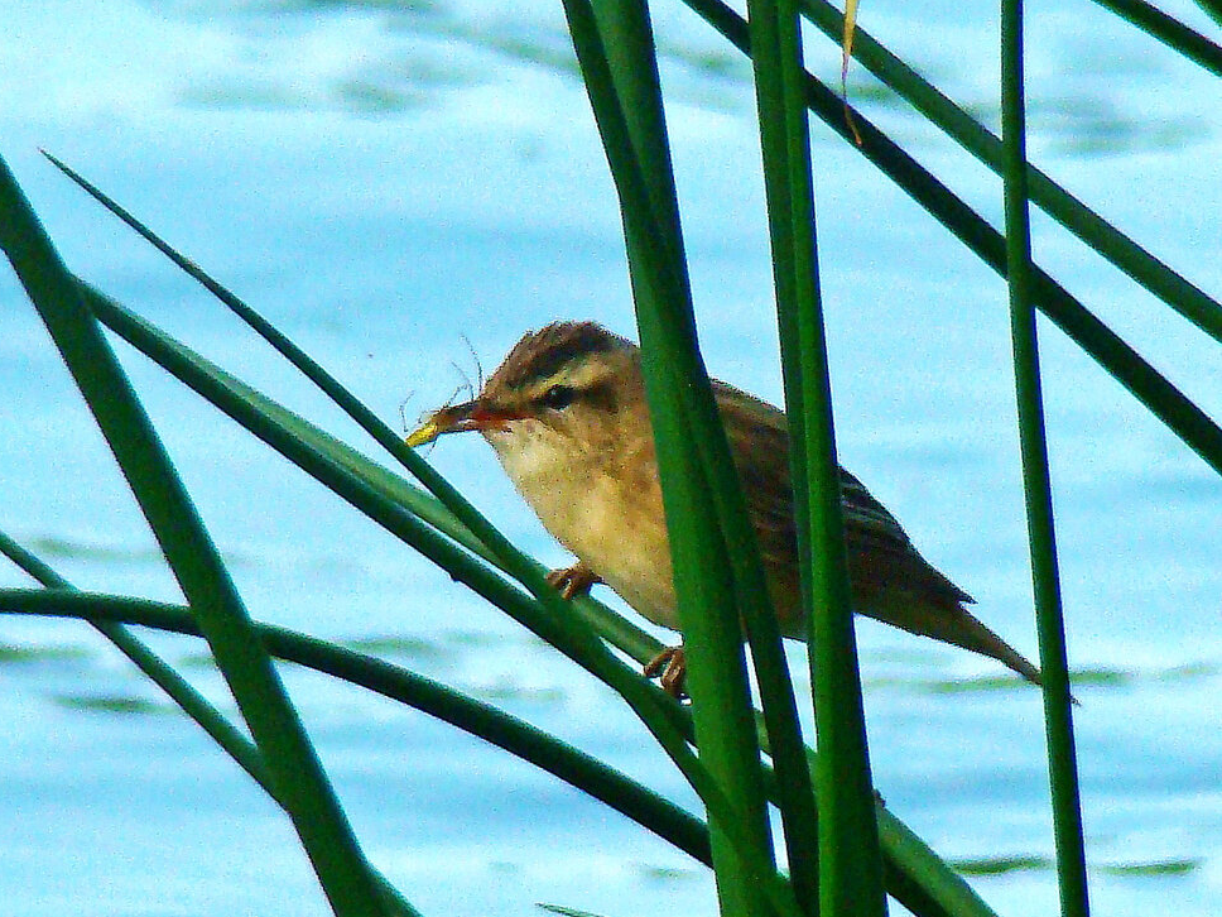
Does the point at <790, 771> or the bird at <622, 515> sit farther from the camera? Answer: the bird at <622, 515>
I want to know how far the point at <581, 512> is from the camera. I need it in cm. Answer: roughly 56.8 cm
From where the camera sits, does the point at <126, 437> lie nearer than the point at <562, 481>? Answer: yes
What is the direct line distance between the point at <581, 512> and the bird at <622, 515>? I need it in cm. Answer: roughly 0.9 cm
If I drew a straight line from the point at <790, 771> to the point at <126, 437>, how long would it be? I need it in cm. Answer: roughly 8.3 cm
